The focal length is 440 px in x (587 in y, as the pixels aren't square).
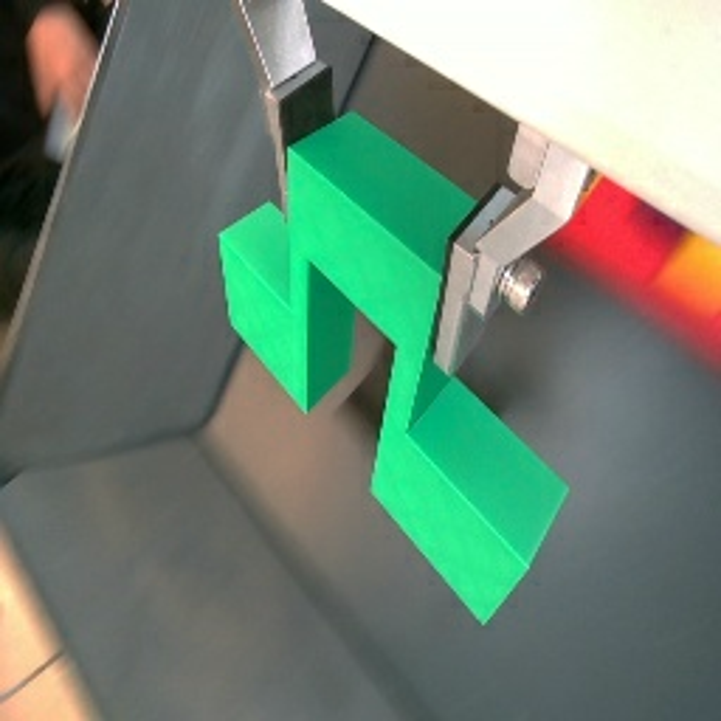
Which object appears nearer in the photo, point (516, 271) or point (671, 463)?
point (516, 271)

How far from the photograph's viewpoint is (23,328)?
0.449 m

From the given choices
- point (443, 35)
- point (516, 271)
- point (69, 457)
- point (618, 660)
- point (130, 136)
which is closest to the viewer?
point (443, 35)

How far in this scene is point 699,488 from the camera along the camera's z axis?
13.30 inches

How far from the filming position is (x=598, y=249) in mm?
333

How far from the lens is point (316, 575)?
0.477 metres

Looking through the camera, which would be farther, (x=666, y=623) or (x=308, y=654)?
(x=308, y=654)

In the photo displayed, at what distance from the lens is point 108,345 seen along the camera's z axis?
477 mm

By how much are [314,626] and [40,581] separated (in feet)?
0.919

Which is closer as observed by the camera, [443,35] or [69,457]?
[443,35]

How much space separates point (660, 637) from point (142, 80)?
57.9cm

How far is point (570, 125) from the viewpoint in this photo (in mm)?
66

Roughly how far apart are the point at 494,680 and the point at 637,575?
0.143 m

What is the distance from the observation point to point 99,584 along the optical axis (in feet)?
1.471

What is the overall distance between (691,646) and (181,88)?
569mm

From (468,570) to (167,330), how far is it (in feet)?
1.377

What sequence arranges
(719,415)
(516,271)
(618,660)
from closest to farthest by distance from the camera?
(516,271) < (719,415) < (618,660)

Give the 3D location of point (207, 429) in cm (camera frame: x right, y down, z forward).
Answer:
(-17.9, 6.4, 54.0)

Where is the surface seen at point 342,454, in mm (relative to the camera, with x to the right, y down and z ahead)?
(-11, 75, 464)

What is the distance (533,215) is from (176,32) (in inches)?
16.78

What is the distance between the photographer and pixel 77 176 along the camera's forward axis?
0.422 m

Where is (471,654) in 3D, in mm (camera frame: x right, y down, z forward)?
(112, 208, 409)

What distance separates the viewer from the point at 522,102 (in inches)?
2.75
